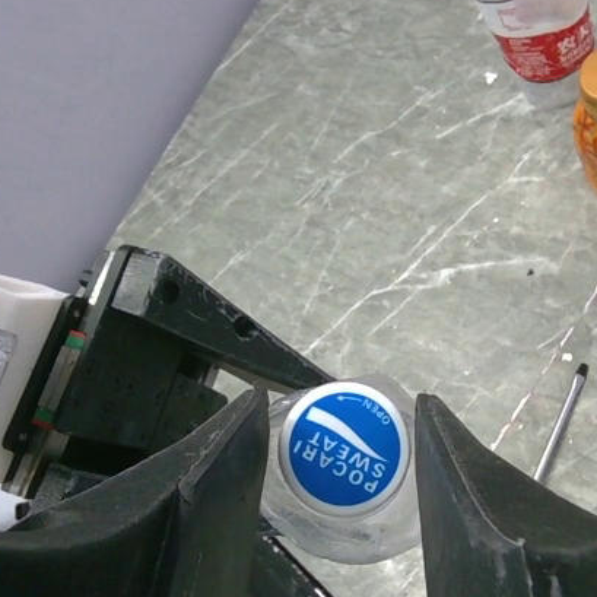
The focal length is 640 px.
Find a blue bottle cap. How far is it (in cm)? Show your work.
Position in the image: (345, 445)
Edges: (344, 383), (344, 515)
Size in the image = 515 - 383 = 132 px
Real size ≈ 2.9 cm
Depth = focal length * real size / size in the image = 640 * 2.9 / 132 = 14.1 cm
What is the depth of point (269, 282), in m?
0.607
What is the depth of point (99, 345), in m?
0.193
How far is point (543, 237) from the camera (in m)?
0.493
